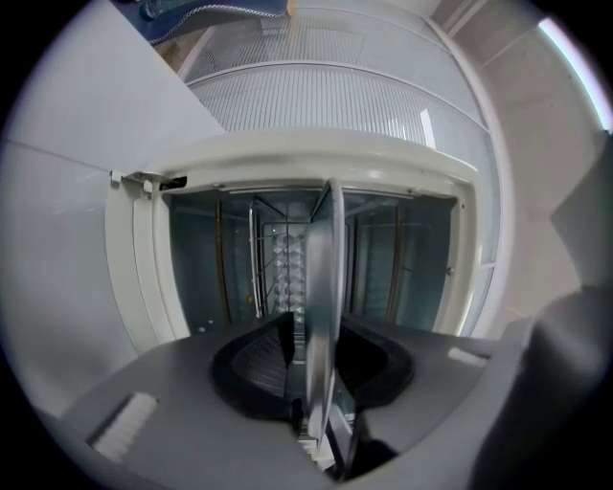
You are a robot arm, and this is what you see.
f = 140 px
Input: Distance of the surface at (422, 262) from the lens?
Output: I'd estimate 0.109 m.
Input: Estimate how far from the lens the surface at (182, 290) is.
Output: The depth is 0.090 m.
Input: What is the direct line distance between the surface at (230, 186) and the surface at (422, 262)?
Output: 0.161 m
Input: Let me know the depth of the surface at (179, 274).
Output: The camera is 0.089 m from the surface at (179, 274).
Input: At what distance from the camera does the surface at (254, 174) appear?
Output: I'd say 0.069 m.
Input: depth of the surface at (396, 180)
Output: Close to 0.070 m.
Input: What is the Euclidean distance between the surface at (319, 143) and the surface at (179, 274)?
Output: About 0.132 m apart.
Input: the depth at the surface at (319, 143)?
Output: About 0.063 m from the camera.
